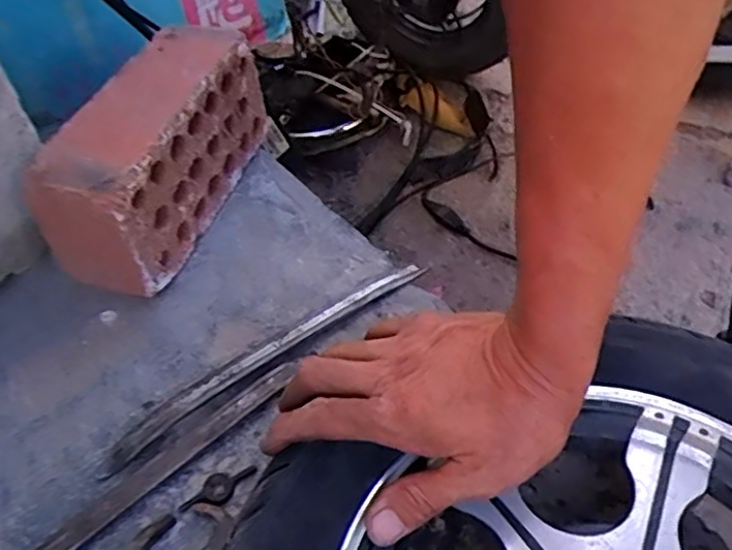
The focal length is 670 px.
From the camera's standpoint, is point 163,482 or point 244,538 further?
point 163,482

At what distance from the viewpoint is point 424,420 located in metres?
0.333

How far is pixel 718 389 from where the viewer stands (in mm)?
370

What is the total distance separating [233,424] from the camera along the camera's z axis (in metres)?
0.450

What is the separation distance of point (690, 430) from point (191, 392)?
311 millimetres

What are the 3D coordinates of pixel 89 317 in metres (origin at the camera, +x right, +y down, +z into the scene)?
(-0.220, 0.034, 0.529)

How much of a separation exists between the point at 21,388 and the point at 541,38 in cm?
44.0

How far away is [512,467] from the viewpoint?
0.326 meters

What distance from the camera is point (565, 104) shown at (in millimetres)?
265

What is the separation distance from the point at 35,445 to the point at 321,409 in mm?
230

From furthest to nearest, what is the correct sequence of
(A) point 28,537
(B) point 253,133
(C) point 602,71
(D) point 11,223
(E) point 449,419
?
(B) point 253,133, (D) point 11,223, (A) point 28,537, (E) point 449,419, (C) point 602,71

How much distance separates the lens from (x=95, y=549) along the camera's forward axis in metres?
0.407

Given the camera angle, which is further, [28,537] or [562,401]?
[28,537]

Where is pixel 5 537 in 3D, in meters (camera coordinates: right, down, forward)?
(-0.226, 0.164, 0.417)

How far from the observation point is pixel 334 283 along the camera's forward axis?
537 mm

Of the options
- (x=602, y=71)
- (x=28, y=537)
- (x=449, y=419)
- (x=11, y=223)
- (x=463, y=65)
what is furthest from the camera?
(x=463, y=65)

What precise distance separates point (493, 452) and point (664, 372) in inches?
4.94

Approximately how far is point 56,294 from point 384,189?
70.4 cm

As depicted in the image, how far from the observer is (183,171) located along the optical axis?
1.742 feet

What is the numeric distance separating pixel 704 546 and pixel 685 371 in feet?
0.340

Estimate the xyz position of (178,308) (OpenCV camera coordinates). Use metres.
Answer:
(-0.149, 0.027, 0.528)

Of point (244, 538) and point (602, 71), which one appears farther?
point (244, 538)

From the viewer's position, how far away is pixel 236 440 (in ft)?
1.472
